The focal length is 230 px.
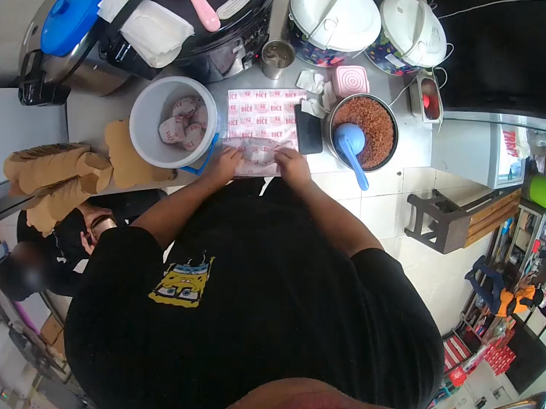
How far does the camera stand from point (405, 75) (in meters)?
0.637

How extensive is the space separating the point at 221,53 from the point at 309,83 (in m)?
0.288

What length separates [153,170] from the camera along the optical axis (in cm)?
67.8

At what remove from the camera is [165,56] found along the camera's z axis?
26.3 cm

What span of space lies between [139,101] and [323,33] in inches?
18.26

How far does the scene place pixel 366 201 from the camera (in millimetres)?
1684

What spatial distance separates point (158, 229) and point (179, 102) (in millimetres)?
371

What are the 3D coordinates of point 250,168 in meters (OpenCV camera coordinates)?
(-0.071, -0.114, 0.710)

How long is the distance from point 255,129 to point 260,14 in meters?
0.395

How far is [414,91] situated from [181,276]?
0.923 m

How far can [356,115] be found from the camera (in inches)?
23.38

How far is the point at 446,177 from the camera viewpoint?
152.2 centimetres

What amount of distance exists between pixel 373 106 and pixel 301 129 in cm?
24.3

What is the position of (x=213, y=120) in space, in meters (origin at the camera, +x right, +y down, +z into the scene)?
(-0.131, -0.185, 0.466)

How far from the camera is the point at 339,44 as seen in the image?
43.8 cm

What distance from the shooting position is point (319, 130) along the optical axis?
0.700m

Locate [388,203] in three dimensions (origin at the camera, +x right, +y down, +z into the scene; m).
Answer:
(0.949, 0.000, 1.703)

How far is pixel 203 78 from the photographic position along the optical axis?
1.910 ft
